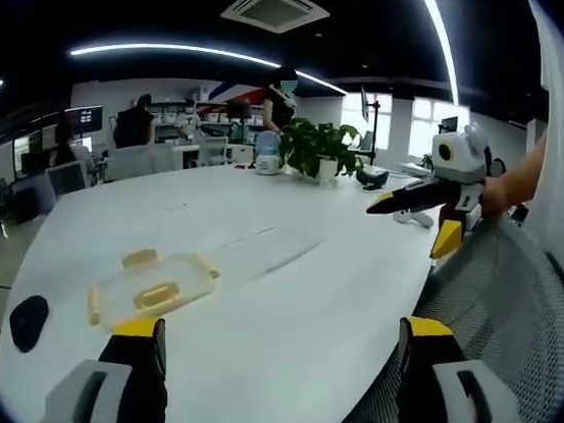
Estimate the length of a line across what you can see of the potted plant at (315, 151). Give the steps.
True span: about 33.1 cm
Endpoints: (279, 146), (357, 158)
Span in pixels = sqrt((357 - 279)^2 + (158 - 146)^2) = 79 px
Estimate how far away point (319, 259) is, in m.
0.371
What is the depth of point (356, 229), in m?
0.505
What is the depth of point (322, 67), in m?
4.328
